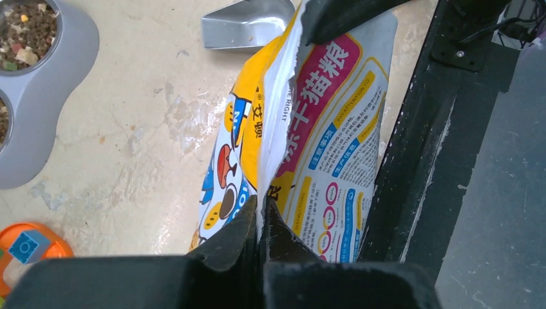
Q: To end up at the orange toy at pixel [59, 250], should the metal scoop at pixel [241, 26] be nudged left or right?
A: Left
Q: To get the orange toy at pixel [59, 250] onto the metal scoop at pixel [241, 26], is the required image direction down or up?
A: Up
